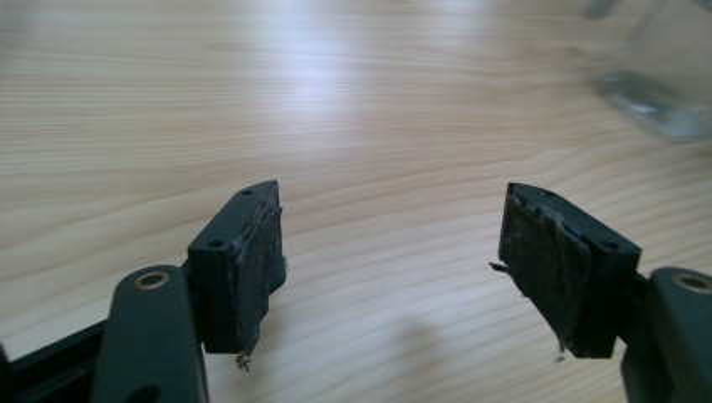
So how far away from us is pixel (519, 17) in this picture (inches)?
11.3
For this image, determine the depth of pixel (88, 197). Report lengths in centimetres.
12.2
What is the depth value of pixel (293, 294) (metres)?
0.117
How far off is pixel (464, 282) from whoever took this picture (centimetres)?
13.2
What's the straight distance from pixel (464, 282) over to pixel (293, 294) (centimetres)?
6.1
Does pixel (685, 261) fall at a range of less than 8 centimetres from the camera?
No.
